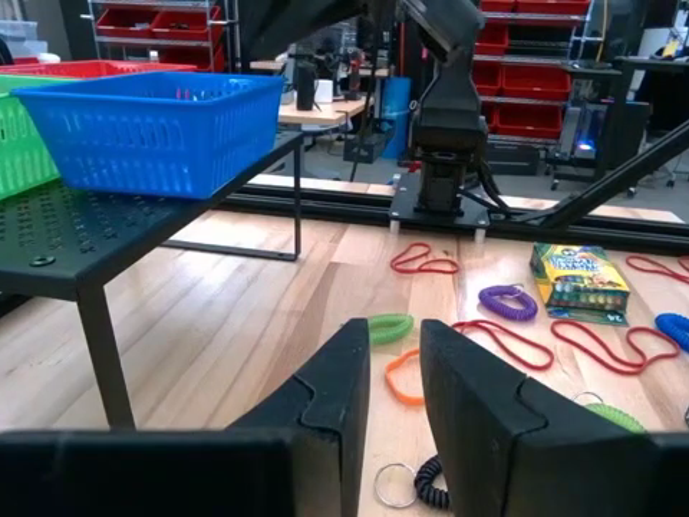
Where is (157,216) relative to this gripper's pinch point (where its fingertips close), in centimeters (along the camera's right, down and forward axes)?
(-11.1, -4.2, 13.7)

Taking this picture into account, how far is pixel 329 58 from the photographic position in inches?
87.21

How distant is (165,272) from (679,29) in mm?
4185

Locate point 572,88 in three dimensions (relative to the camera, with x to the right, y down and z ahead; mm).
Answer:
(1784, -1332, 3591)

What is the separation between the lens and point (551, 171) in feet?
12.110

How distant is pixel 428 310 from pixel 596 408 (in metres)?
0.162

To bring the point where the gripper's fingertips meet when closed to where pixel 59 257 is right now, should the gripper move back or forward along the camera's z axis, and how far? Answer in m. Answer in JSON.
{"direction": "forward", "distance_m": 0.091}

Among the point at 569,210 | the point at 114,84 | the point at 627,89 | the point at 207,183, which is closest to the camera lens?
the point at 207,183

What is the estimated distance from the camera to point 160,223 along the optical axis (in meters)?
0.241

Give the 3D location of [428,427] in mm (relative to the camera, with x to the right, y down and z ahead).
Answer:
(55, 110, 299)

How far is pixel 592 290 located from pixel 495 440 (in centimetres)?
41.7

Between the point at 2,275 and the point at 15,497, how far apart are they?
0.193 meters

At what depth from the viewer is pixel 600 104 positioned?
3499 mm

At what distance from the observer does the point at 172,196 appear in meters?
0.267

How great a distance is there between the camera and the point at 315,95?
1954 mm

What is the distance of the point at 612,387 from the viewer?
1.103 feet

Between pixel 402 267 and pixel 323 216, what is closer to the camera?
pixel 402 267

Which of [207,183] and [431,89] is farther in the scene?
[431,89]

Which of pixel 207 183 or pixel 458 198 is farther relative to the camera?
pixel 458 198

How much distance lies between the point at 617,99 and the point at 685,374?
3.626 metres

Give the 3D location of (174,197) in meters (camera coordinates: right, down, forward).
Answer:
(-0.097, -0.035, 0.269)

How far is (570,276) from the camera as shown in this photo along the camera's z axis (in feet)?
1.455

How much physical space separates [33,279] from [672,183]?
4.286 m

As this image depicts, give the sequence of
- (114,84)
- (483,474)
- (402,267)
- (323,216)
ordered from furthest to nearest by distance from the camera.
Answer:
(323,216) → (402,267) → (114,84) → (483,474)

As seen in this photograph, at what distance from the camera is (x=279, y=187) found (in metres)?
0.679

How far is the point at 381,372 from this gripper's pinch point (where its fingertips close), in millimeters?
248

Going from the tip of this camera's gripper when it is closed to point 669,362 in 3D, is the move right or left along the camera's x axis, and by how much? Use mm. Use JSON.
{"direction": "right", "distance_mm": 249}
